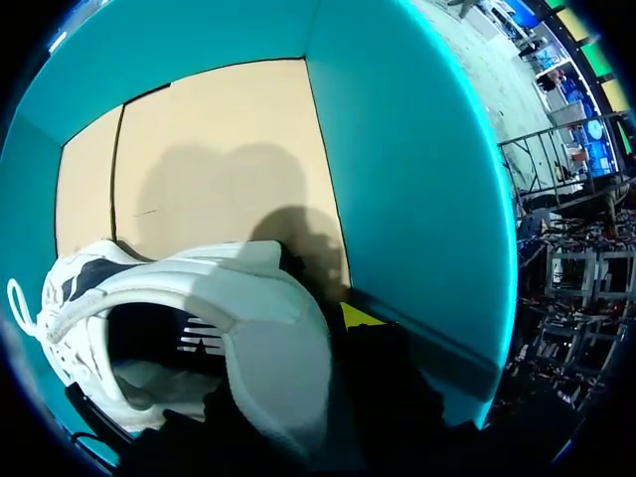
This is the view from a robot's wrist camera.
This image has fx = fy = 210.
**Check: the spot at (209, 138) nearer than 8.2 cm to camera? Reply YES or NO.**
NO

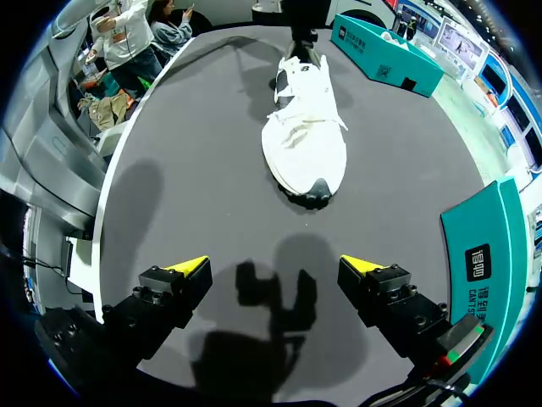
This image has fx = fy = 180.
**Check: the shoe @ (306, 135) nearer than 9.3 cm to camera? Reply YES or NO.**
NO

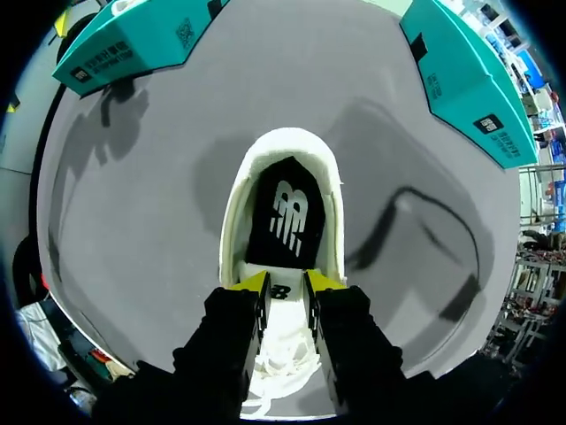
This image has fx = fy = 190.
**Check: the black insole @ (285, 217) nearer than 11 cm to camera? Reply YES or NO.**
NO

